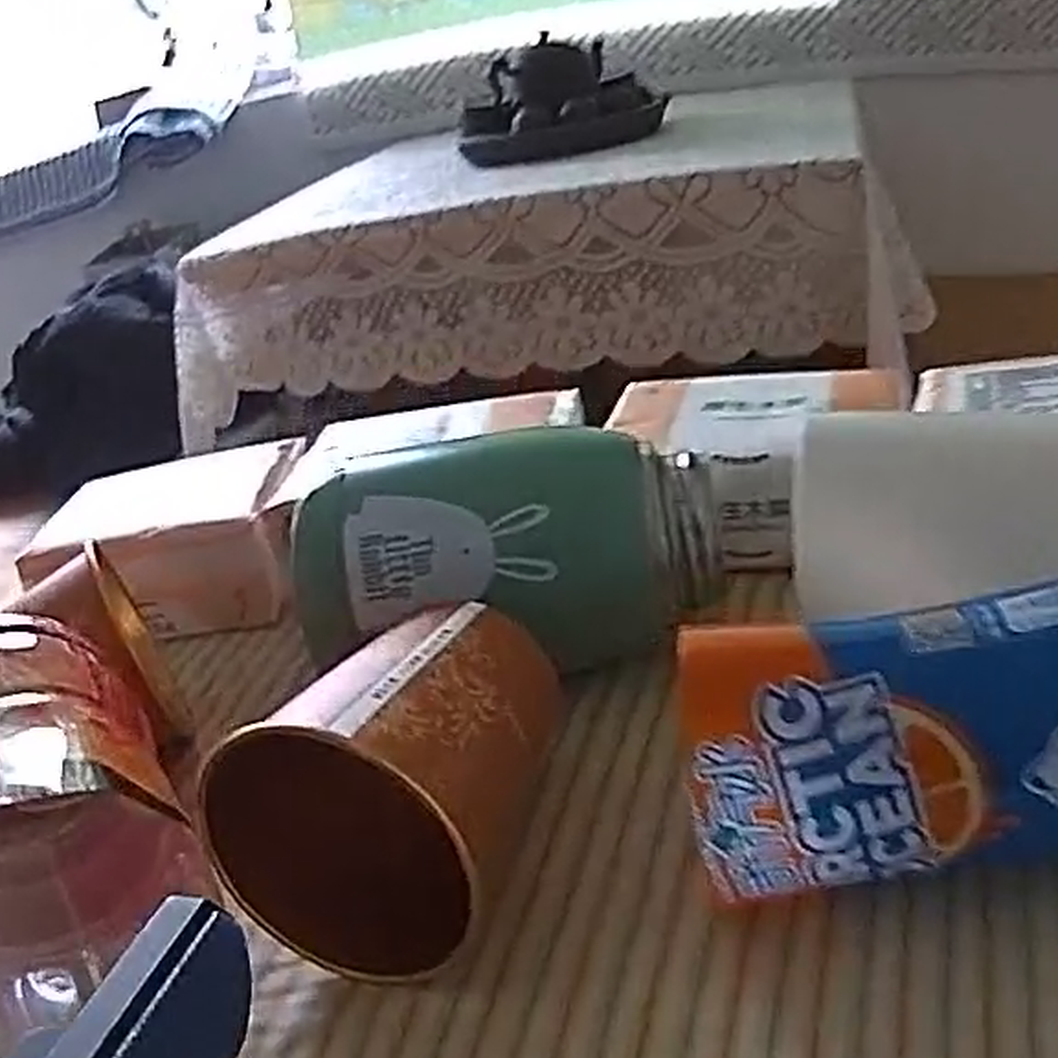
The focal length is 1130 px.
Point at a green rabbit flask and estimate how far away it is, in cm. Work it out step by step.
Pixel: (574, 528)
Opposite edges: (292, 551), (715, 551)
Size in the image = 715 - 292 = 423 px
True size ≈ 12.3 cm
Distance from the camera = focal length * true size / size in the image = 1130 * 12.3 / 423 = 32.9 cm
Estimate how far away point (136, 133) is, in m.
1.609
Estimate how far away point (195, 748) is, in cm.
35.0
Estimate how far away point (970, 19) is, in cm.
145.4
